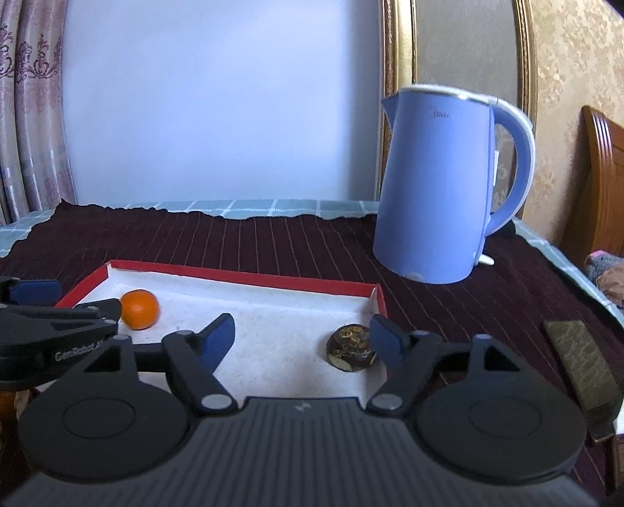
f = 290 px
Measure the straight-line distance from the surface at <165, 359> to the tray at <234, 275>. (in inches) 8.3 in.
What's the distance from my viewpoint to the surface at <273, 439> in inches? 1.8 in.
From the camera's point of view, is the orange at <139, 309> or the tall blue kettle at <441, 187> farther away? The tall blue kettle.
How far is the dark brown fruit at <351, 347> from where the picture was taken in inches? 8.5 in.
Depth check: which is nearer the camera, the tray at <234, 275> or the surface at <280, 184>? The tray at <234, 275>.
